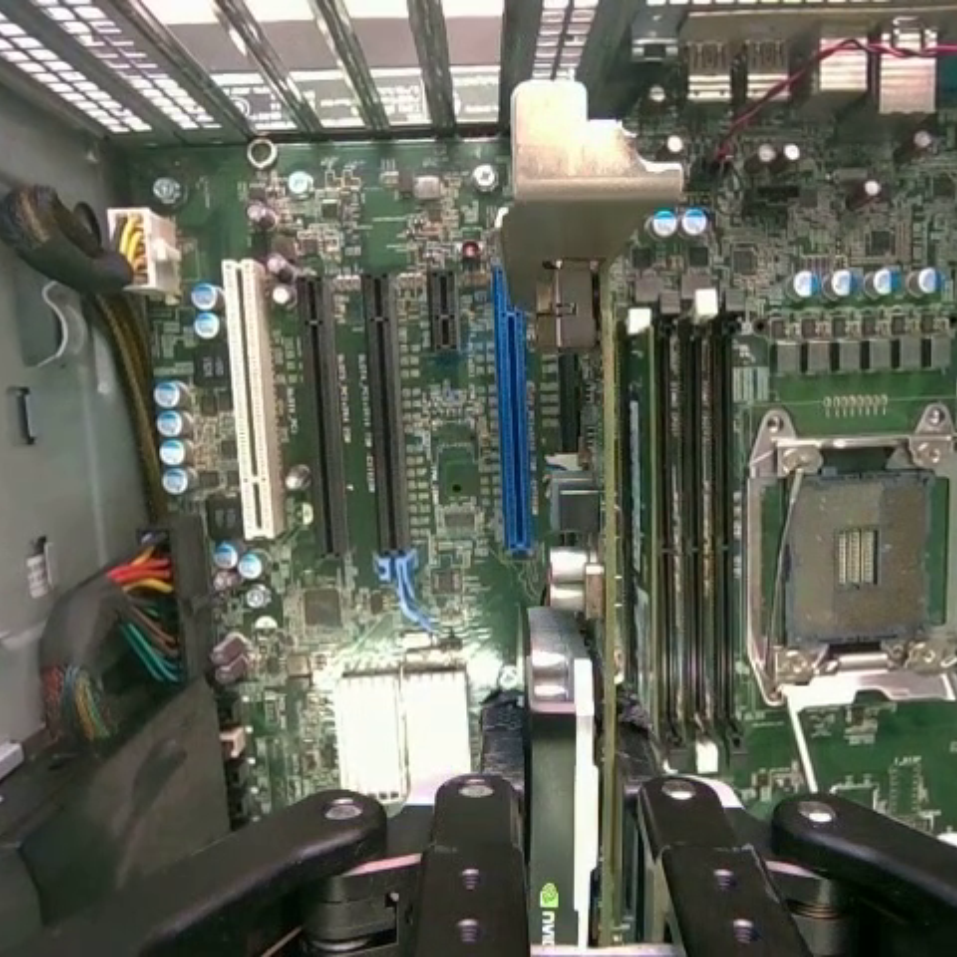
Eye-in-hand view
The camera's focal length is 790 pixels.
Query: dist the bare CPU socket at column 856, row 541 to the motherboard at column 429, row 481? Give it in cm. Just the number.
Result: 14.7
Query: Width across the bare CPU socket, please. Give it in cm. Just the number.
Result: 5.0
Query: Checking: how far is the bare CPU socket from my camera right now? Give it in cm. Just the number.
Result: 26.8
